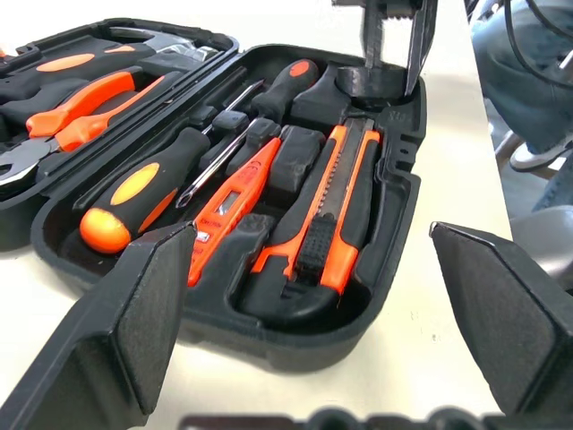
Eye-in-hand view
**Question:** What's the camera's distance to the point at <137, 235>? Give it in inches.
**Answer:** 6.1 inches.

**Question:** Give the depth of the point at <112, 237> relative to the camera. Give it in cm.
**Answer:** 14.5 centimeters.

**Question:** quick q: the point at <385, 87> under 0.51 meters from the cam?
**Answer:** Yes.

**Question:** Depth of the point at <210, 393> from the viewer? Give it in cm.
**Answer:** 12.1 centimeters.

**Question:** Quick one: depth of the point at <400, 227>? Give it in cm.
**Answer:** 14.5 centimeters.

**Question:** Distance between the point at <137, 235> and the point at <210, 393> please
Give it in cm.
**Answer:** 7.4 centimeters.

